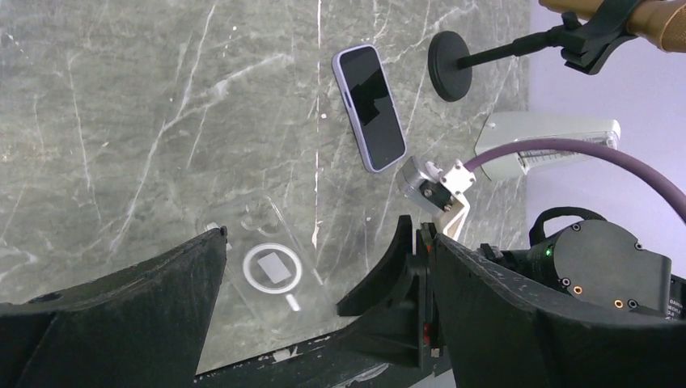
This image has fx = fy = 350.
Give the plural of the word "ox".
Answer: Oxen
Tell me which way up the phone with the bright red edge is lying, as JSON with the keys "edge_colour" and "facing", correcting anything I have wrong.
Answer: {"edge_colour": "pale purple", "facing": "screen up"}
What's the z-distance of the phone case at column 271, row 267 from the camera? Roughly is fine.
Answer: It's about 36 cm away.
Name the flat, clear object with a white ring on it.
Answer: A clear phone case
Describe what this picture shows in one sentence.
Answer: A robot gripper with dark jaws hovers over a grey marble-patterned surface on which lie a phone and a clear, flat item with a white ring, with other equipment along the right side.
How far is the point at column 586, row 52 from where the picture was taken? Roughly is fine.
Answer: The camera is 40 cm from the point at column 586, row 52.
